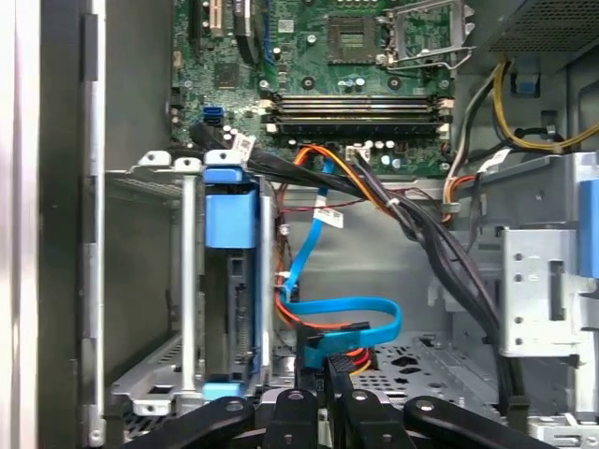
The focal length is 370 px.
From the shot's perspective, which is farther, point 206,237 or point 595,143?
point 595,143

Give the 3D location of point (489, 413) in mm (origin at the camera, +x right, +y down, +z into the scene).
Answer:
(101, 96, 192)

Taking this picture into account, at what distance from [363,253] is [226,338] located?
0.607 ft

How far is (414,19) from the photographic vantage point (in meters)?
0.323

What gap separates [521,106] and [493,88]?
4.9cm

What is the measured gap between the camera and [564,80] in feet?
1.081

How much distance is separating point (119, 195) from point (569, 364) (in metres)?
0.271

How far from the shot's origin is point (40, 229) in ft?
0.549

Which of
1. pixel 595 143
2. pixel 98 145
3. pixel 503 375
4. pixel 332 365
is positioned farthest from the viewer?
pixel 595 143

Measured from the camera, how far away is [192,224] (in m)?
0.187

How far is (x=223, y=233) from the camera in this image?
7.20 inches

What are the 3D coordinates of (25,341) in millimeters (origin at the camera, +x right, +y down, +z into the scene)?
(-255, 105, 343)

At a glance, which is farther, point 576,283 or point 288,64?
point 288,64

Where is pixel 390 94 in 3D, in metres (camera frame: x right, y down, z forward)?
(0.081, -0.119, 0.322)

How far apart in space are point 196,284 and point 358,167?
0.500ft

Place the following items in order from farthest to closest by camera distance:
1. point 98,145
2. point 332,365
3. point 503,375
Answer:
point 503,375, point 98,145, point 332,365

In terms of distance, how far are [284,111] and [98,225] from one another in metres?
0.190

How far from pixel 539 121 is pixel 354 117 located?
170mm

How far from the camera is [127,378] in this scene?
205mm

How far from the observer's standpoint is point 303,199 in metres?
0.331

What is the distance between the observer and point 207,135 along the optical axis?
26.4 cm

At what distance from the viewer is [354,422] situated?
10.0cm
